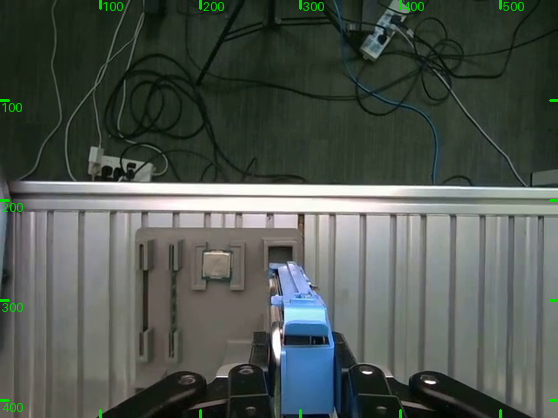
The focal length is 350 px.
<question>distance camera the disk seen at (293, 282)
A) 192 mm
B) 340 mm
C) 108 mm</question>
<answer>A)</answer>
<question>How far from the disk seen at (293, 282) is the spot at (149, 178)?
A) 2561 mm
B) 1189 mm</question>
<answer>B)</answer>
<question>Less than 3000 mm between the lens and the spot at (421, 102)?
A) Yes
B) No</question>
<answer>A)</answer>
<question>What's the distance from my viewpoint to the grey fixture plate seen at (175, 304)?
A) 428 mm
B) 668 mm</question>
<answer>A)</answer>
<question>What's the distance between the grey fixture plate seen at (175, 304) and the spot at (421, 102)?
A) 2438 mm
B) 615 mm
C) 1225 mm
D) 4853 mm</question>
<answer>C)</answer>
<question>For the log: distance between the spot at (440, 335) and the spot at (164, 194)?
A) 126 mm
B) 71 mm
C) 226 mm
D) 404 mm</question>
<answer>D)</answer>
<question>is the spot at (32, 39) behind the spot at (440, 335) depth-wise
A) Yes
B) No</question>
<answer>A)</answer>
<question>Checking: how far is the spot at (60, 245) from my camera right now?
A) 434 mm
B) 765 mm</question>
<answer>A)</answer>
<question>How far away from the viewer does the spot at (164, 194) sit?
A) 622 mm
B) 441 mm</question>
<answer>B)</answer>
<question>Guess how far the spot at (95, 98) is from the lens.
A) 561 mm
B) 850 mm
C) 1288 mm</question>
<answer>C)</answer>
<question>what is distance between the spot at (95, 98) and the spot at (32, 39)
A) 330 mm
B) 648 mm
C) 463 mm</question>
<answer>A)</answer>
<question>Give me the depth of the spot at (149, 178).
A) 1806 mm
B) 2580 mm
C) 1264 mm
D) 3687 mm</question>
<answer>C)</answer>
